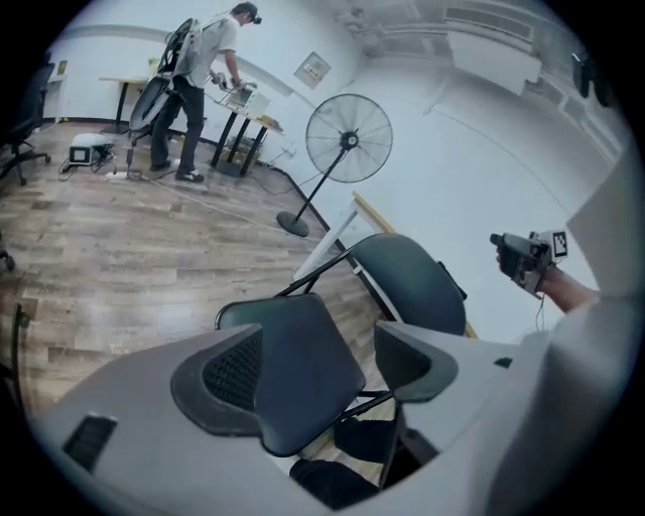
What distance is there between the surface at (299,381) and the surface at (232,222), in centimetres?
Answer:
About 122.5 centimetres.
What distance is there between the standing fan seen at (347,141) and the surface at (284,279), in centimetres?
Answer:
About 126.2 centimetres.
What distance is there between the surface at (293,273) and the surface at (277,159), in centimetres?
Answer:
About 264.5 centimetres.
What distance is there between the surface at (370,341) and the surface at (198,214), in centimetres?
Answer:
About 173.6 centimetres.
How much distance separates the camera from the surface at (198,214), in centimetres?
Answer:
About 96.0 centimetres.
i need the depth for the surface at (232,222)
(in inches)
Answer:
About 45.0 inches.
